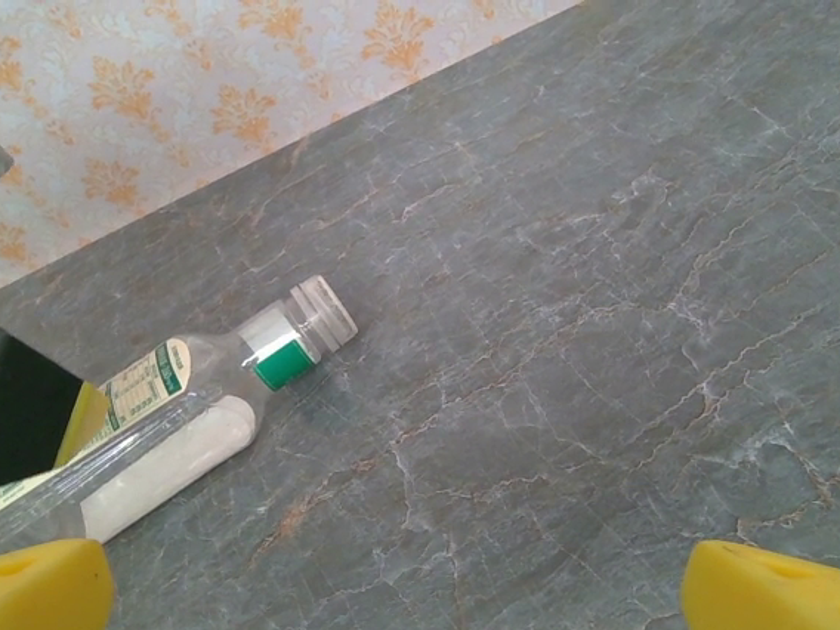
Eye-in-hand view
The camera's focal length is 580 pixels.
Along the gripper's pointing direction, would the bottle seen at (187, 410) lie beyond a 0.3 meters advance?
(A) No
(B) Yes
(A) No
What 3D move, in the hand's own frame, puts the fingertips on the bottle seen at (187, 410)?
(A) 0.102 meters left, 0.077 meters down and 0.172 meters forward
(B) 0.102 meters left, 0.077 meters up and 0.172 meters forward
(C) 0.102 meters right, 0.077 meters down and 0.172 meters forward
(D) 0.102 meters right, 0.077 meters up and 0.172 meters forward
(A) 0.102 meters left, 0.077 meters down and 0.172 meters forward
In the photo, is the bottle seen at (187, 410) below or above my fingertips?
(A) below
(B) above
(B) above
